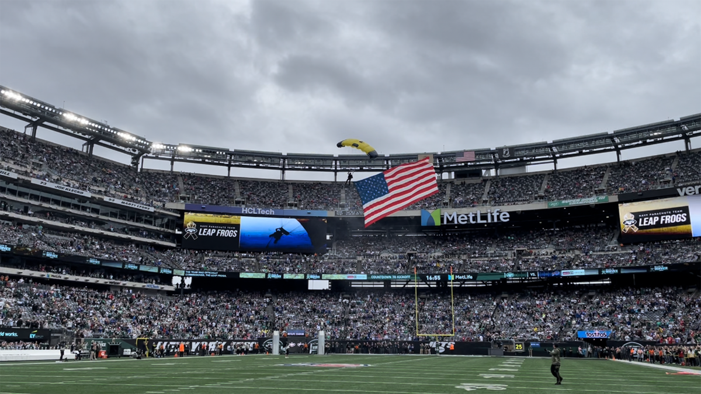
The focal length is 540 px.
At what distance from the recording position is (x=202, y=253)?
65.7 m

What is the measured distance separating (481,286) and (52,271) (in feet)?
149

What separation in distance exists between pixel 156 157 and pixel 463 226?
3978cm

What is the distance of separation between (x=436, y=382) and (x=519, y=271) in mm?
44329

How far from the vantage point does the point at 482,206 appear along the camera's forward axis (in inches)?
2542

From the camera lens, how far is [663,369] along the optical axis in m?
27.6

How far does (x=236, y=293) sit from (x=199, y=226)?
932 centimetres

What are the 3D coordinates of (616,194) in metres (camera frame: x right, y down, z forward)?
(28.94, -0.25, 58.62)

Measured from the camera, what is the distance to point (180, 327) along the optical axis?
53188 millimetres

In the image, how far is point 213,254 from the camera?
215 feet

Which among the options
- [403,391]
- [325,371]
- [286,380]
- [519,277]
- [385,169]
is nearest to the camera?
[403,391]

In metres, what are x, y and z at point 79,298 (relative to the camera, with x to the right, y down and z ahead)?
(-24.93, 9.36, 49.53)

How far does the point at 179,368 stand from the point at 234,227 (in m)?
41.5

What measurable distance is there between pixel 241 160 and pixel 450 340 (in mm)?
34390

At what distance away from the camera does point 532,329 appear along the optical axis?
174 feet

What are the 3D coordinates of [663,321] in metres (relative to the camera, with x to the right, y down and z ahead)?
(28.62, 11.36, 49.12)

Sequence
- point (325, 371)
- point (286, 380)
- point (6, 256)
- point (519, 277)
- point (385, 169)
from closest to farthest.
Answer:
point (286, 380) → point (325, 371) → point (6, 256) → point (519, 277) → point (385, 169)

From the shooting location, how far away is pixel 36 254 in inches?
1911

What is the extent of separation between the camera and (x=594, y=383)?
17703 mm

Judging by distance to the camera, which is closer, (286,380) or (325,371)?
(286,380)

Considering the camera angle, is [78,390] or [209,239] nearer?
[78,390]

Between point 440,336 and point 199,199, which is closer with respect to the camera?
point 440,336

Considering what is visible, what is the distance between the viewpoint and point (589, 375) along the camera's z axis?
2214 cm
